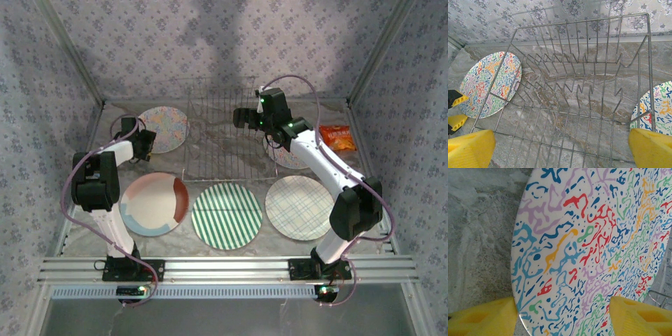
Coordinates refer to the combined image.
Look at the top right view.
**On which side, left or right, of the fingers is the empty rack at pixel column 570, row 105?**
Looks like right.

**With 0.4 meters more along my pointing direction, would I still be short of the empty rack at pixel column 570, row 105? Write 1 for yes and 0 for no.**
0

